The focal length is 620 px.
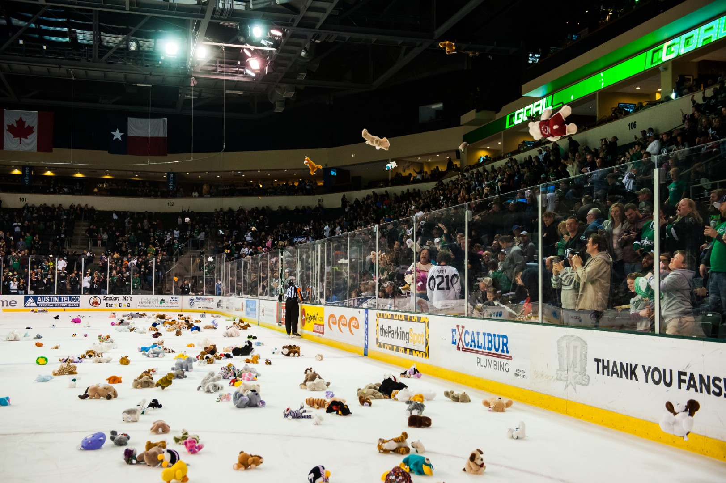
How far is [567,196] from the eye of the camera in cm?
698

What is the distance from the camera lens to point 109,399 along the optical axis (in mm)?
7324

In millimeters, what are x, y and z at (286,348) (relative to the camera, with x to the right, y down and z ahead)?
(-1615, 2249, 12938)

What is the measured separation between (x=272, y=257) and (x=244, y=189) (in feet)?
77.7

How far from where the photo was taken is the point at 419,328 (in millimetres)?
10312

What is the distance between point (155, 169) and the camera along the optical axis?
1672 inches

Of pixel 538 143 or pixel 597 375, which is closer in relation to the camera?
pixel 597 375

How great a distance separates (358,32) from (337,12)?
3.37 ft

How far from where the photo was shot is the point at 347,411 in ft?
21.5

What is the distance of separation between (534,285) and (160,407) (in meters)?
4.58

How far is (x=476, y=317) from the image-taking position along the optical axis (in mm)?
8719

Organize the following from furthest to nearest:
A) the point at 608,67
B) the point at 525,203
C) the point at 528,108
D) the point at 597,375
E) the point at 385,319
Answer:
1. the point at 528,108
2. the point at 608,67
3. the point at 385,319
4. the point at 525,203
5. the point at 597,375

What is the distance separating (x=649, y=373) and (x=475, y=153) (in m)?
27.4

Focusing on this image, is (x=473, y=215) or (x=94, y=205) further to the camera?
(x=94, y=205)

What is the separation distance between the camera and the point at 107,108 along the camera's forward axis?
39000mm

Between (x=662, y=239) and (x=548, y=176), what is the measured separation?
11.9 metres

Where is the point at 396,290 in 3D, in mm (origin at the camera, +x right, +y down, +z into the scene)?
(619, 917, 11531)

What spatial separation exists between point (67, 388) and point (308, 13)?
16.5 meters

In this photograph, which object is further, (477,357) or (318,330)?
(318,330)

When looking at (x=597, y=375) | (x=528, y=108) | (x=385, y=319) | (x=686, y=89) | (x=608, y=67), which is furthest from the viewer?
(x=528, y=108)

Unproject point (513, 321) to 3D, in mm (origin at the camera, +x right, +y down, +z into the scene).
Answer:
(1906, 1013, 7816)

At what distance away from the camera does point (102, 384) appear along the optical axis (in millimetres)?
7840

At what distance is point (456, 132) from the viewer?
33.1 meters
